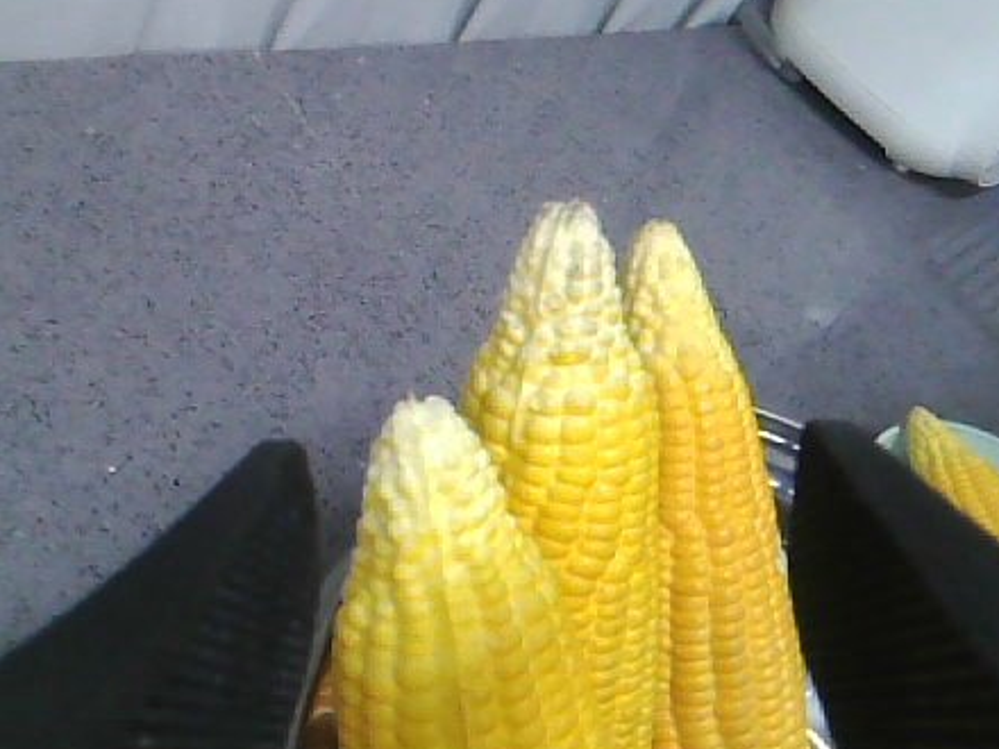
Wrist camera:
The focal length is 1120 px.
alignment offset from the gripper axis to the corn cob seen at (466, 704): 1 inch to the left and 2 inches down
